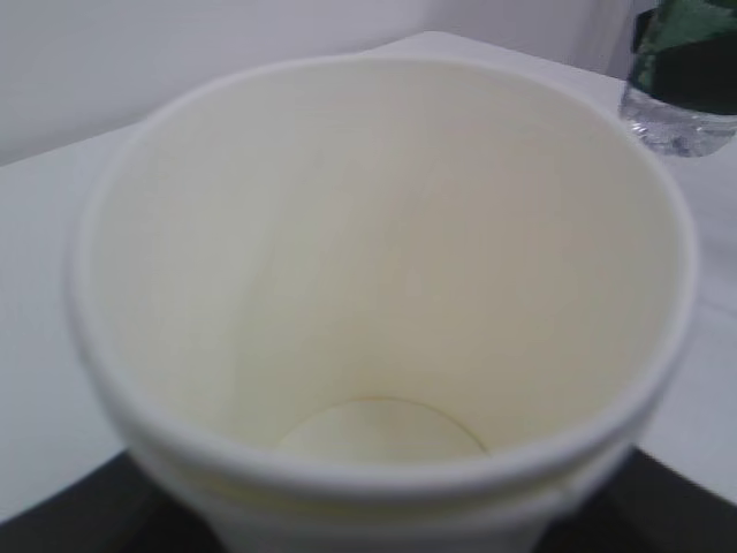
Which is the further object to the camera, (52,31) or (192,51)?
(192,51)

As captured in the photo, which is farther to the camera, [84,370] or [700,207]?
[700,207]

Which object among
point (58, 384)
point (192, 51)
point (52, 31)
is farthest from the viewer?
point (192, 51)

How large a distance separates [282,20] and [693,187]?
39.1 cm

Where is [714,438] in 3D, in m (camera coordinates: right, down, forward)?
(0.149, 0.078, 0.247)

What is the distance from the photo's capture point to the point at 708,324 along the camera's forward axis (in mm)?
309

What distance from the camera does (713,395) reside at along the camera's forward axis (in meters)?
0.267

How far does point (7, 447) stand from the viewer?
0.694ft

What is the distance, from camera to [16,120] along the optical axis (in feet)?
1.263

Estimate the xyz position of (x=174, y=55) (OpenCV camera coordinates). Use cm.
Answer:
(-15.8, -16.4, 46.5)

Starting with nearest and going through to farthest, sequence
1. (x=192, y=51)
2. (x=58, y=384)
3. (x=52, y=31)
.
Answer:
(x=58, y=384)
(x=52, y=31)
(x=192, y=51)

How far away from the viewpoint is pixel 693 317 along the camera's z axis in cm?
30.2

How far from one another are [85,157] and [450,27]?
1.819 feet

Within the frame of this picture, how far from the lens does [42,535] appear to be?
6.2 cm

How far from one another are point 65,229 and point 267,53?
30.2 cm

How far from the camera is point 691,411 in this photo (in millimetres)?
258

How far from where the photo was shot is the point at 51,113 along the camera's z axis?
0.402 metres

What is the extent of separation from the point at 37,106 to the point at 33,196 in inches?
3.32

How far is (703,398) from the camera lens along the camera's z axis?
0.266 metres

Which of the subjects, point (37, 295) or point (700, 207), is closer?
point (37, 295)

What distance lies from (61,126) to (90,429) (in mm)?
276

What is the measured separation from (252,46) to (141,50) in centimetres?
12.2

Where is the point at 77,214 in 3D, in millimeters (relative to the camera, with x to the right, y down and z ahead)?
(-171, -25, 336)
